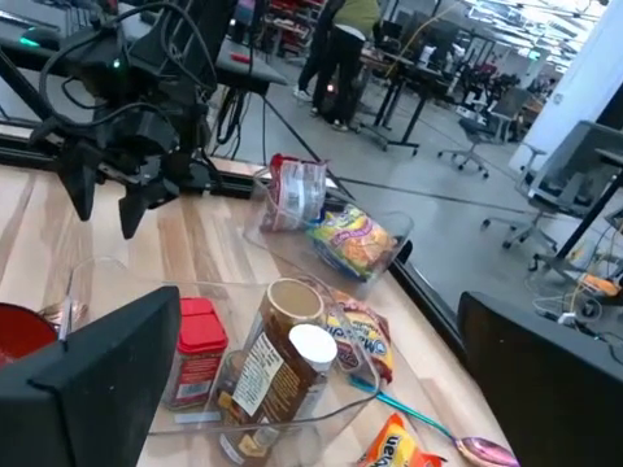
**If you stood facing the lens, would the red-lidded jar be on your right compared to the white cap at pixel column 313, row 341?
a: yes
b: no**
a

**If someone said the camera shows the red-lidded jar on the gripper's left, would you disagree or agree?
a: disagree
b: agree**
b

